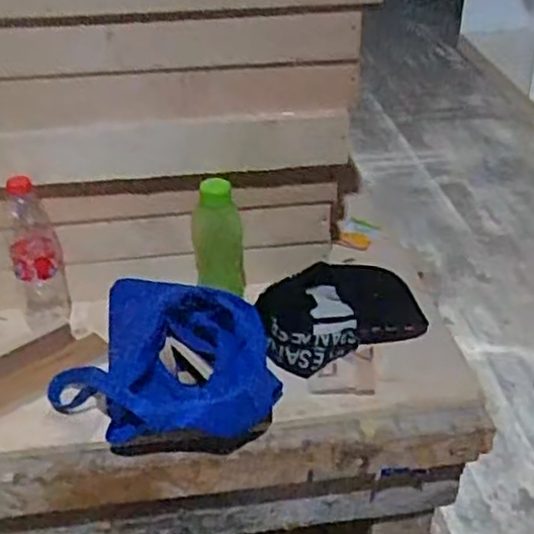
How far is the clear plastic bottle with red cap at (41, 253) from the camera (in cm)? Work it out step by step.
Edge pixels: (17, 175), (53, 329)
Real size ≈ 21.1 cm
Apparent size = √((53 − 17)² + (329 − 175)²) = 158 px
Focal length ≈ 710 px
Distance = focal length × real size / apparent size = 710 × 21.1 / 158 = 94.8 cm
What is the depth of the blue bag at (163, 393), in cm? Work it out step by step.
Edge pixels: (49, 383), (282, 383)
Real size ≈ 28.8 cm
Apparent size = 282 − 49 = 233 px
Distance = focal length × real size / apparent size = 710 × 28.8 / 233 = 87.8 cm
